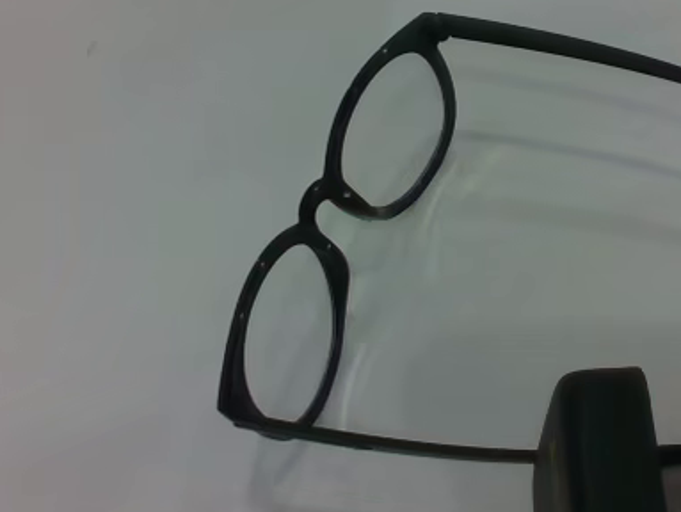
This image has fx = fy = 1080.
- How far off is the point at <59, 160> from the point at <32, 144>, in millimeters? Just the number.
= 23
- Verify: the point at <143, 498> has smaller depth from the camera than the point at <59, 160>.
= Yes
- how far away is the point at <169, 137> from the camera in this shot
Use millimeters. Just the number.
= 452
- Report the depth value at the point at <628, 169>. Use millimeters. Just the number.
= 343
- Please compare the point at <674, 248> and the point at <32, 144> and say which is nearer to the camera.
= point at <674, 248>
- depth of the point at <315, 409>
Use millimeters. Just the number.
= 345
